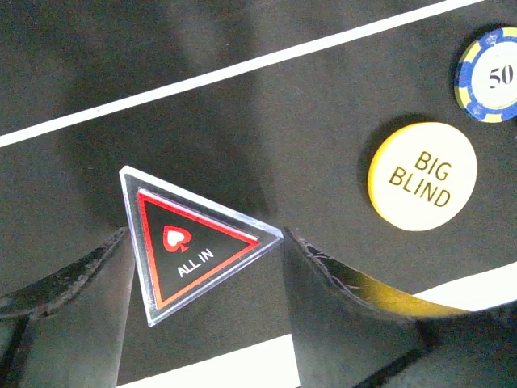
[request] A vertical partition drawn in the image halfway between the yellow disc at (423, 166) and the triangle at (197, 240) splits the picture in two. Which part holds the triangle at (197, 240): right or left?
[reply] left
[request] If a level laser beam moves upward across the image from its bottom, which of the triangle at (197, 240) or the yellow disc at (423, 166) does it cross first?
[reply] the triangle
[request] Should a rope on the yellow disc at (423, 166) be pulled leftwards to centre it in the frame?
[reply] yes
